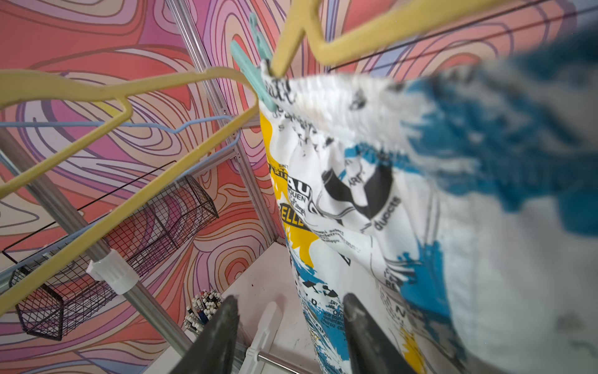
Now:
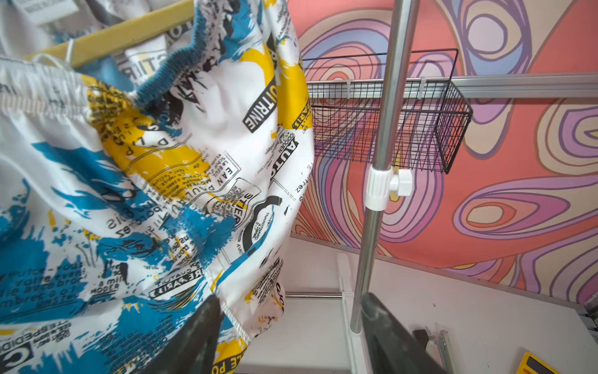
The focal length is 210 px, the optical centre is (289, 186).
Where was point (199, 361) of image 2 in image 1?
on the gripper
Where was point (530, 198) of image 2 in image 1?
out of view
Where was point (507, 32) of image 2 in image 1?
out of view
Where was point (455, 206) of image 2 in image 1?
out of view
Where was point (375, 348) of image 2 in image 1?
on the gripper
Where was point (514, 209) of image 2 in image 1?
out of view
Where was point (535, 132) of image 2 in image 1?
out of view
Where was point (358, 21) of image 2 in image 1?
out of view
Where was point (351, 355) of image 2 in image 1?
out of view
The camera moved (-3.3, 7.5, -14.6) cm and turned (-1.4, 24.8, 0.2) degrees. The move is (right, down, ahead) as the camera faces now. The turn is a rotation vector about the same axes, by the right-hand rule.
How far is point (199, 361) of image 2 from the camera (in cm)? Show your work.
Same point in image 1: it moves with the camera, so can't triangulate
Estimated depth ≈ 7.3 cm
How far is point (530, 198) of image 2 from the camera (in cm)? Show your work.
Same point in image 1: out of view, so can't triangulate
Estimated depth ≈ 44.2 cm
